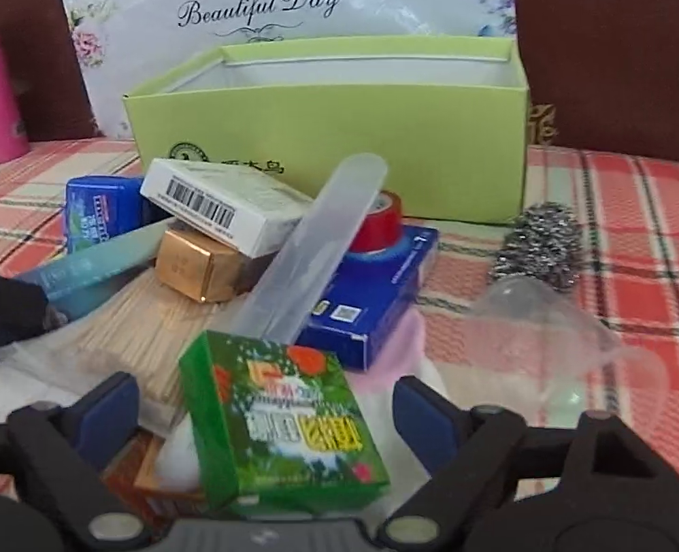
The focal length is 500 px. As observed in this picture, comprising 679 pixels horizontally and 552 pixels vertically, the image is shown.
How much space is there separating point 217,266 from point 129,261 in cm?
5.6

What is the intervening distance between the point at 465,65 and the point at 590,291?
0.231 m

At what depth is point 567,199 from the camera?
33.0 cm

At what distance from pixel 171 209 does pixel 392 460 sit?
0.145 meters

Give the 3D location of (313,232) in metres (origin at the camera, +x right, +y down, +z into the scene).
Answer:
(-0.012, -0.020, 0.237)

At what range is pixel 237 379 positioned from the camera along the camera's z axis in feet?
0.504

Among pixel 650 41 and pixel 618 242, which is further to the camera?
pixel 650 41

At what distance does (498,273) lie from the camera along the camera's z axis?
0.803ft

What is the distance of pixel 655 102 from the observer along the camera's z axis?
1.199ft

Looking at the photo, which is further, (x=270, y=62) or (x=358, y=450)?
(x=270, y=62)

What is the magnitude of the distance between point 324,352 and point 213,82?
13.47 inches

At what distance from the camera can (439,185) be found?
30.5cm

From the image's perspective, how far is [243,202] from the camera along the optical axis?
216mm

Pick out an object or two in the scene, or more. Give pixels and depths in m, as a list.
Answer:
- green box (282,425): 0.150 m
- white glove (179,450): 0.148 m

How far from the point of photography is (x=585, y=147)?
0.413 m

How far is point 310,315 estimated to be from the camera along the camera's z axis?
0.700 feet

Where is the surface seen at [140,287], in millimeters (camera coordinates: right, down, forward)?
(-90, 6, 218)

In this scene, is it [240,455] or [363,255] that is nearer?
[240,455]
